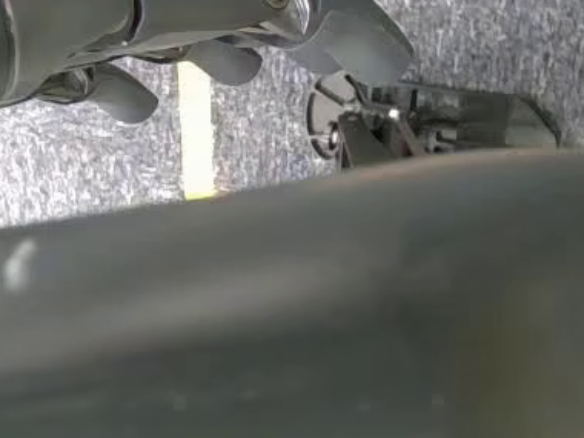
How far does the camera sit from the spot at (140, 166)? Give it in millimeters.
Approx. 800 mm.
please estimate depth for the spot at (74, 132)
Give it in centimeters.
Approx. 83.8 cm.
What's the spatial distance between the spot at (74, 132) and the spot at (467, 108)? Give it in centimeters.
Approx. 50.2 cm.
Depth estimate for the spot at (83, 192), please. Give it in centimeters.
Approx. 87.1 cm.
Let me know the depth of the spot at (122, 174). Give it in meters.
Approx. 0.820 m.
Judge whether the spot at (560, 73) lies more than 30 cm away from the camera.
Yes.
